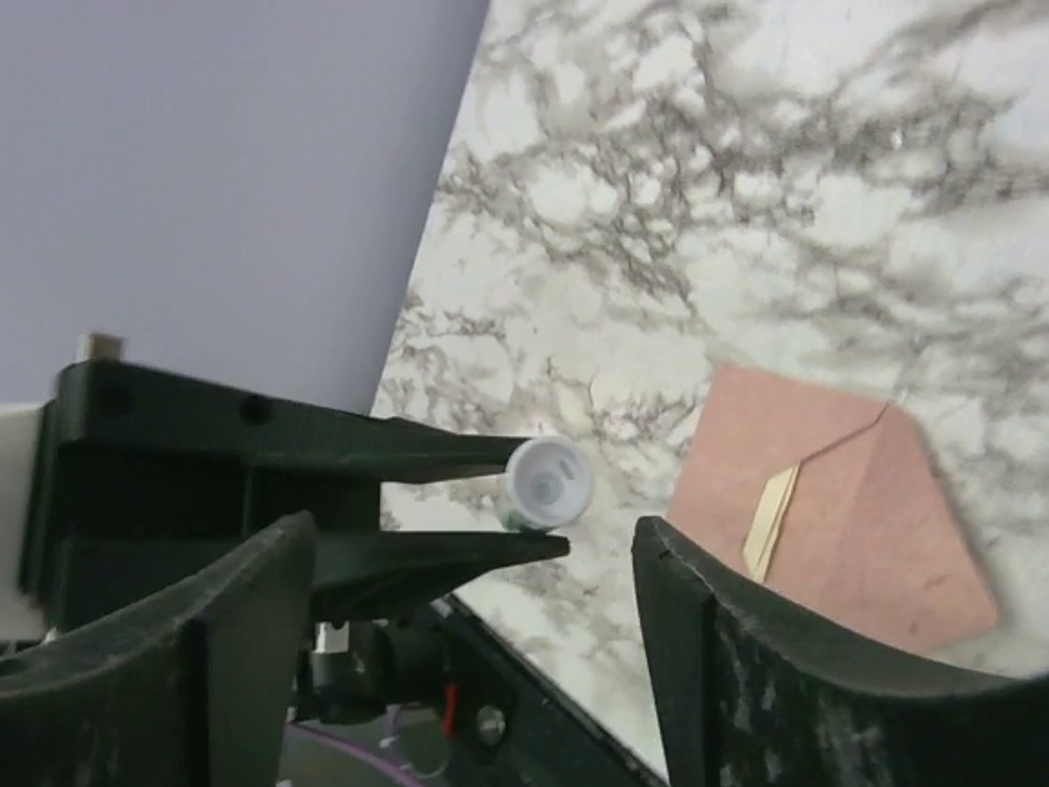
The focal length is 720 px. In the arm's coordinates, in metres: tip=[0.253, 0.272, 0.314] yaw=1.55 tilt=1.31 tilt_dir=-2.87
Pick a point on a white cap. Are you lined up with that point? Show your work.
White cap: at (548, 482)
Going straight down, the gripper lands at: (538, 543)
Gap right in the picture ≈ 0.007 m
Gap up in the picture ≈ 0.012 m
Picture right, in the arm's axes = (cos(yaw), sin(yaw)) = (cos(1.55), sin(1.55)) = (0.021, 1.000)
Picture up, in the arm's axes = (-sin(yaw), cos(yaw)) = (-1.000, 0.021)
Move = gap right × picture right + gap up × picture up = 0.007 × (0.021, 1.000) + 0.012 × (-1.000, 0.021) = (-0.012, 0.007) m
Target = tip + move = (0.253, 0.272) + (-0.012, 0.007) = (0.241, 0.279) m
Length of the move = √((-0.012)² + 0.007²) = 0.014 m
Lined up (within 0.02 m)? 0.014 < 0.02, so yes
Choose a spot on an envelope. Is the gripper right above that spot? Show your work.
Envelope: at (811, 489)
Going straight down, the gripper lands at: (538, 543)
Gap right in the picture ≈ -0.056 m (measured in the arm's xy plane; from this camera angle, the point appears right of the landing spot)
Gap up in the picture ≈ 0.067 m
Picture right, in the arm's axes = (cos(yaw), sin(yaw)) = (cos(1.55), sin(1.55)) = (0.021, 1.000)
Picture up, in the arm's axes = (-sin(yaw), cos(yaw)) = (-1.000, 0.021)
Move = gap right × picture right + gap up × picture up = -0.056 × (0.021, 1.000) + 0.067 × (-1.000, 0.021) = (-0.068, -0.055) m
Target = tip + move = (0.253, 0.272) + (-0.068, -0.055) = (0.185, 0.217) m
Length of the move = √((-0.068)² + (-0.055)²) = 0.087 m
Lined up (within 0.02 m)? 0.087 ≥ 0.02, so no
